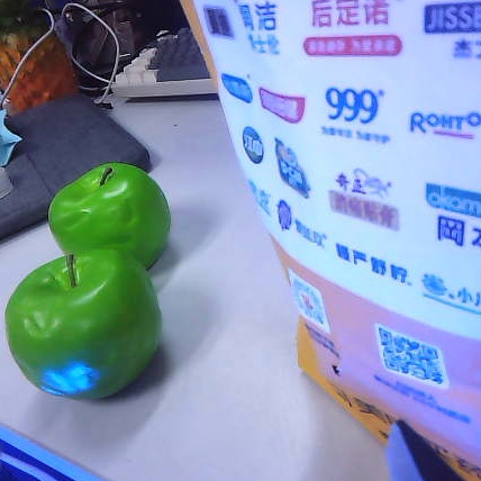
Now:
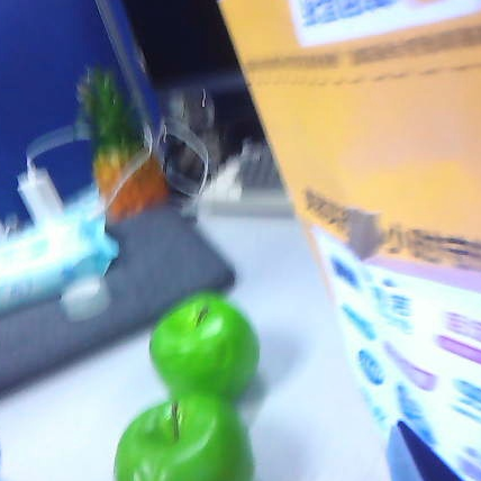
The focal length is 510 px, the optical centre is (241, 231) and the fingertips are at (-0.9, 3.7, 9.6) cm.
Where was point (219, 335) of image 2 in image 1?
[124, 194]
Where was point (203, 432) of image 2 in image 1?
[102, 279]
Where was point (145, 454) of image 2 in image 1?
[38, 301]
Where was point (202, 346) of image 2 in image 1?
[105, 206]
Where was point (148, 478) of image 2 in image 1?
[40, 321]
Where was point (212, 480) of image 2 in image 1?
[111, 322]
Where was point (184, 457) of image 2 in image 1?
[80, 301]
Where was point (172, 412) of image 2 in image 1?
[68, 262]
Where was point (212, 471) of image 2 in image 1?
[111, 313]
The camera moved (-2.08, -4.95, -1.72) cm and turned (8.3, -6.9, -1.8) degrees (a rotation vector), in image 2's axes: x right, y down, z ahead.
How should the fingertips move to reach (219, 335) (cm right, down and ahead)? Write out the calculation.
In image 1: (124, 194)
Lens distortion: small
Corrected for the turn = (124, 194) rotated by (-8.3, 6.9, 1.8) degrees = (187, 265)
Disparity in y = 265 - 335 = -70 px
Pixels from centre = 265 - 231 = 34 px
Depth = (focal length * move down - pixels from centre * move ahead) / disparity = (510 * (-4.95) - 34 * (-1.72)) / (-70) = (-2524.5 - (-58.48)) / (-70) = -2466.02 / (-70) = 35.2 cm
Right of the camera = (x - centre x) * depth / focal length = (219 - 241) * 35.2 / 510 = -1.5 cm
Down from the camera = (y - centre y) * depth / focal length = (335 - 231) * 35.2 / 510 = 7.2 cm
Offset = (right, down, depth) - fingertips = (-1.5, 7.2, 35.2) - (-0.9, 3.7, 9.6) = (-0.6, 3.5, 25.6) cm
Would the fingertips close on that exact spot? no
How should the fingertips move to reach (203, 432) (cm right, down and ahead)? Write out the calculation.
In image 1: (102, 279)
Lens distortion: small
Corrected for the turn = (102, 279) rotated by (-8.3, 6.9, 1.8) degrees = (161, 349)
Disparity in y = 349 - 432 = -83 px
Pixels from centre = 349 - 231 = 118 px
Depth = (focal length * move down - pixels from centre * move ahead) / disparity = (510 * (-4.95) - 118 * (-1.72)) / (-83) = (-2524.5 - (-202.96)) / (-83) = -2321.54 / (-83) = 28.0 cm
Right of the camera = (x - centre x) * depth / focal length = (203 - 241) * 28.0 / 510 = -2.1 cm
Down from the camera = (y - centre y) * depth / focal length = (432 - 231) * 28.0 / 510 = 11.0 cm
Offset = (right, down, depth) - fingertips = (-2.1, 11.0, 28.0) - (-0.9, 3.7, 9.6) = (-1.2, 7.3, 18.4) cm
Would the fingertips close on that exact spot? no
